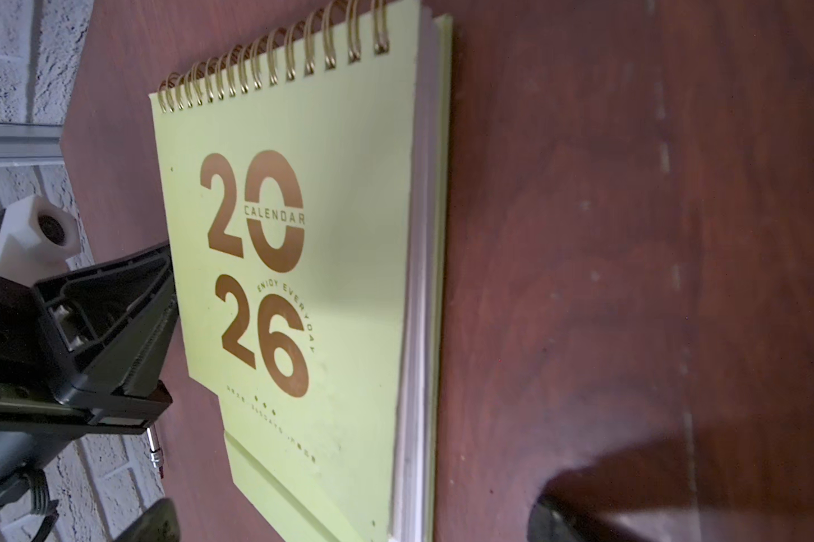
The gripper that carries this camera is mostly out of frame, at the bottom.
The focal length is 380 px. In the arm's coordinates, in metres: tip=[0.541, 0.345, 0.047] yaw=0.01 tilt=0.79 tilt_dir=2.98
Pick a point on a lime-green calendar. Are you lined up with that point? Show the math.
Lime-green calendar: at (303, 125)
Going straight down, the gripper lands at: (419, 468)
Error right in the picture: about -0.043 m
Error up in the picture: about 0.088 m
Picture right, in the arm's axes = (cos(yaw), sin(yaw)) = (cos(0.01), sin(0.01)) = (1.000, 0.010)
Picture up, in the arm's axes = (-sin(yaw), cos(yaw)) = (-0.010, 1.000)
Move = error right * picture right + error up * picture up = -0.043 * (1.000, 0.010) + 0.088 * (-0.010, 1.000) = (-0.044, 0.088) m
New position = tip + move = (0.541, 0.345) + (-0.044, 0.088) = (0.497, 0.433) m
Distance to move = sqrt((-0.044)^2 + 0.088^2) = 0.098 m
Lined up (within 0.02 m)? 0.098 >= 0.02, so no
